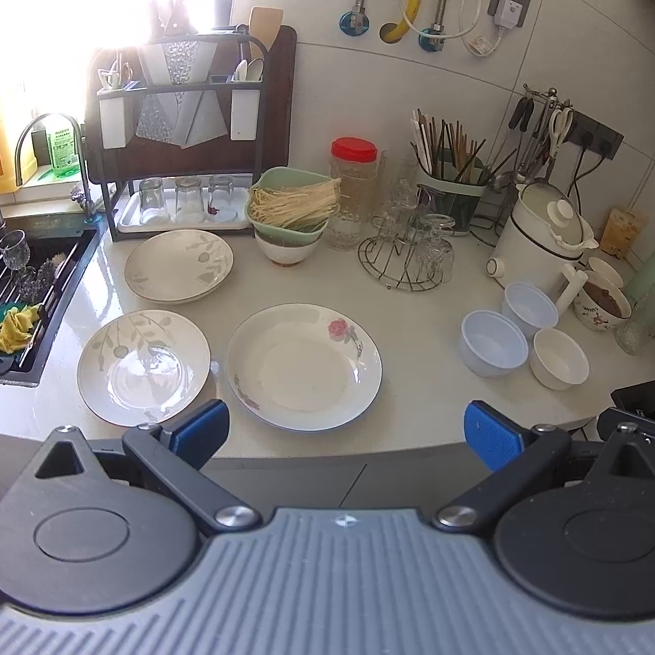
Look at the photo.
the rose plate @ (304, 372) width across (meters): 0.202
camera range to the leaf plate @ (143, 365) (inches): 17.8
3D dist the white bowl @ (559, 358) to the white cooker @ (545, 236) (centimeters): 22.2
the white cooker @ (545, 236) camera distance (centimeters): 60.9
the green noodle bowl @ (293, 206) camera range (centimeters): 57.3
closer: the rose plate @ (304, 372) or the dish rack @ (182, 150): rose plate
